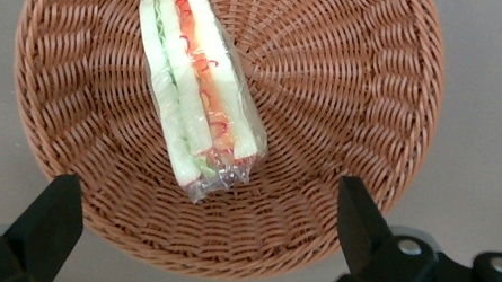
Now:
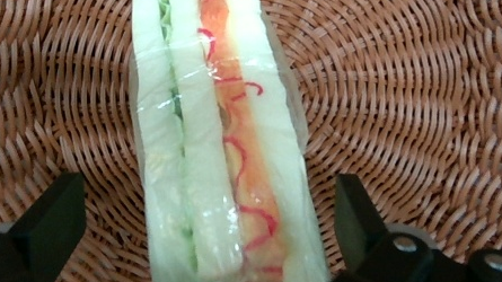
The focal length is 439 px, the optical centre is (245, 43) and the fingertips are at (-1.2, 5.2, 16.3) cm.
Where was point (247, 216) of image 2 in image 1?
[213, 126]
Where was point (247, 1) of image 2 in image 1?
[203, 17]
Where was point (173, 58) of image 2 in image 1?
[167, 54]
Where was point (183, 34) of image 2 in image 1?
[172, 40]
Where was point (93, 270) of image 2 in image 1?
[143, 199]
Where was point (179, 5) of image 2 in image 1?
[168, 23]
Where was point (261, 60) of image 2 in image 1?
[217, 47]
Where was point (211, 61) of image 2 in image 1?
[189, 52]
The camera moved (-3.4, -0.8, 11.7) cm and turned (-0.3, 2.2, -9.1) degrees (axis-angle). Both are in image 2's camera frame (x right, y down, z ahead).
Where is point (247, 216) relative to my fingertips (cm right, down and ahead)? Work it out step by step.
In image 1: (213, 126)
Lens distortion: small
Without the rotation = (213, 126) rotated by (0.3, -2.2, 9.1) degrees = (184, 117)
Parallax in y = 117 - 216 = -99 px
Pixels from centre = 117 - 43 = 74 px
Depth = (focal length * move down - pixels from centre * move ahead) / parallax = (439 * (-0.8) - 74 * 11.7) / (-99) = (-351.2 - 865.8) / (-99) = -1217 / (-99) = 12.3 cm
Right of the camera = (x - centre x) * depth / focal length = (247 - 245) * 12.3 / 439 = 0.1 cm
Down from the camera = (y - centre y) * depth / focal length = (216 - 43) * 12.3 / 439 = 4.8 cm
From the fingertips = (right, down, depth) - fingertips = (0.1, 4.8, 12.3) - (-1.2, 5.2, 16.3) = (1.3, -0.4, -4.0) cm
If I closed now, would that point be between the fingertips? maybe
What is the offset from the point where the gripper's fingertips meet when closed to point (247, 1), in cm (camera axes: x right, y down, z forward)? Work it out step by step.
In image 1: (203, 17)
Lens distortion: small
Without the rotation = (203, 17) rotated by (0.3, -2.2, 9.1) degrees = (191, 7)
Parallax in x = 191 - 247 = -56 px
Pixels from centre = 191 - 245 = -54 px
Depth = (focal length * move right - pixels from centre * move ahead) / parallax = (439 * (-3.4) - (-54) * 11.7) / (-56) = (-1492.6 - (-631.8)) / (-56) = -860.8 / (-56) = 15.4 cm
Right of the camera = (x - centre x) * depth / focal length = (247 - 245) * 15.4 / 439 = 0.1 cm
Down from the camera = (y - centre y) * depth / focal length = (1 - 43) * 15.4 / 439 = -1.5 cm
From the fingertips = (right, down, depth) - fingertips = (0.1, -1.5, 15.4) - (-1.2, 5.2, 16.3) = (1.3, -6.7, -0.9) cm
If I closed now, would that point be between the fingertips? no
